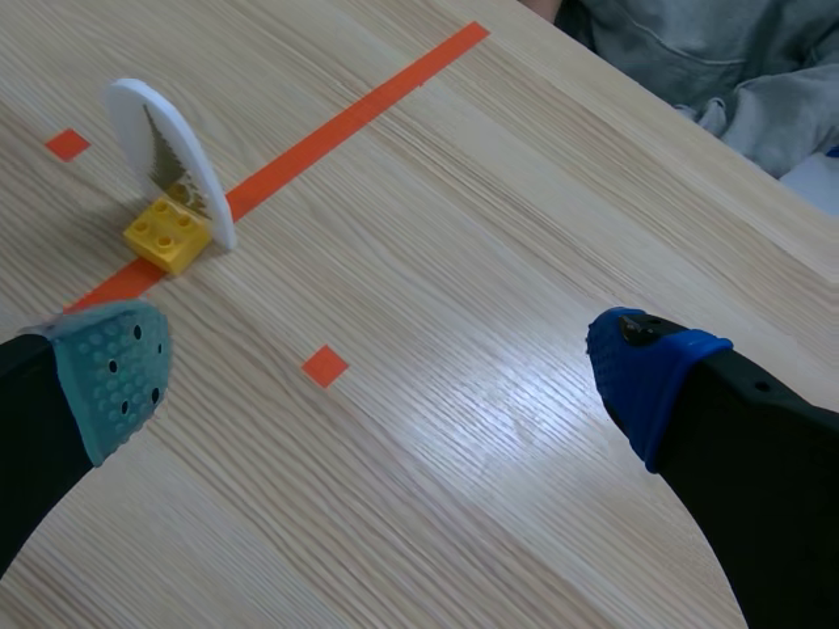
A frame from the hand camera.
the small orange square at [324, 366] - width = 0.020 m.
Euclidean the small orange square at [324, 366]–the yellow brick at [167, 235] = 0.117 m.
